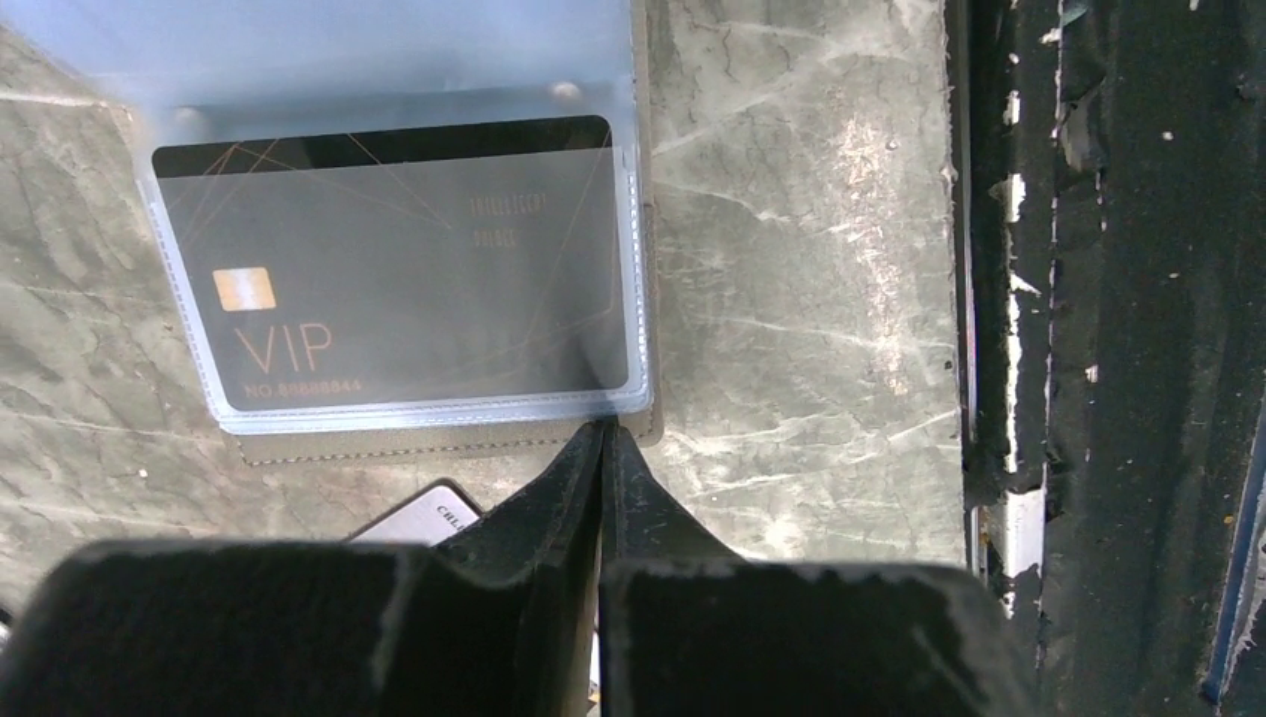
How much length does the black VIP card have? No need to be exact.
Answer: 85 millimeters
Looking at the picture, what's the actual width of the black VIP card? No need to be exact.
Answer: 53 millimeters
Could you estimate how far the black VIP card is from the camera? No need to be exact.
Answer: 125 millimeters
